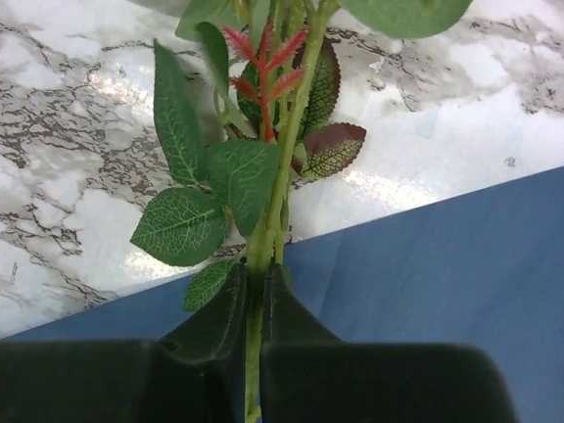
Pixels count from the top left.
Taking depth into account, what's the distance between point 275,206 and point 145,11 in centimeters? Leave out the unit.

9.0

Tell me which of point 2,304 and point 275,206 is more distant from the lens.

point 2,304

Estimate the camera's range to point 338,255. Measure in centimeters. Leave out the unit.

15.9

